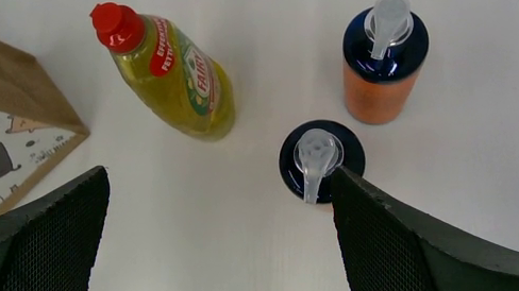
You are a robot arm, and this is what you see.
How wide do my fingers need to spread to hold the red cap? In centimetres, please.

3.4

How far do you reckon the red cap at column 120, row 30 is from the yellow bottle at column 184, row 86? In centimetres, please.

8.0

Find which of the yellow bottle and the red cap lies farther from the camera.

yellow bottle

